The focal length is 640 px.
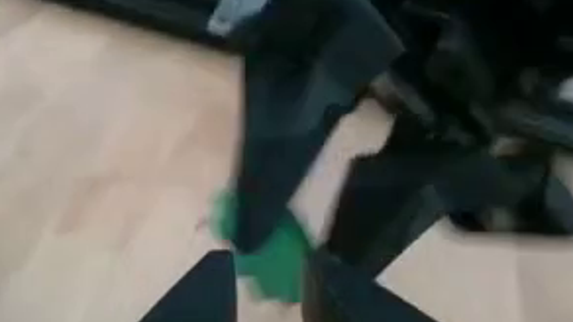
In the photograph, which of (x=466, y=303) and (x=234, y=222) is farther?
(x=466, y=303)

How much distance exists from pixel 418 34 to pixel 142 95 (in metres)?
0.293

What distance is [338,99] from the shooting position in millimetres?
191

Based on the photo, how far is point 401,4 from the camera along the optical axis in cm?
20.4

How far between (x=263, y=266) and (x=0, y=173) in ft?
0.797

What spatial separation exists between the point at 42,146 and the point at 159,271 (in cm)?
12.3

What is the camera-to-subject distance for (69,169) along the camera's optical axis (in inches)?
15.32

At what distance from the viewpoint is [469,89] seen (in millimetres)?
219

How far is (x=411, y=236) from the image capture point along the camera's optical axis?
21.5 cm

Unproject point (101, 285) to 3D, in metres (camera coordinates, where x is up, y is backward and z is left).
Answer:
(-0.067, -0.333, 0.101)

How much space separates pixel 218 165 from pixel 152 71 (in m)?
0.111

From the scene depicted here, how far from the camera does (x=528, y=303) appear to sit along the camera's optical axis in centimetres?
40.6

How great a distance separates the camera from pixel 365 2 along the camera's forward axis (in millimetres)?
183

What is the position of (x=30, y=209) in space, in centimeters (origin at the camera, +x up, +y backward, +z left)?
(-2.8, -35.8, 15.1)

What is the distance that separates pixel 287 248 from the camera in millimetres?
199

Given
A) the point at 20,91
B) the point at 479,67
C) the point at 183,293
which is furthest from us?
the point at 20,91

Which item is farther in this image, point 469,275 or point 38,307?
point 469,275

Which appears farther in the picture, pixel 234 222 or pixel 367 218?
pixel 367 218

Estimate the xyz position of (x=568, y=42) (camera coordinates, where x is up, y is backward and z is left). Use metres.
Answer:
(0.035, -0.199, -0.082)

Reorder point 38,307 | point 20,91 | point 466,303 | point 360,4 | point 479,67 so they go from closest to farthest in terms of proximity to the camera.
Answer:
point 360,4 → point 479,67 → point 38,307 → point 466,303 → point 20,91

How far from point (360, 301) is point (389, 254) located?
0.128m

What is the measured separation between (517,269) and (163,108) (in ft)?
0.854

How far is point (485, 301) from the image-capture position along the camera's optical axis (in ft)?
1.306
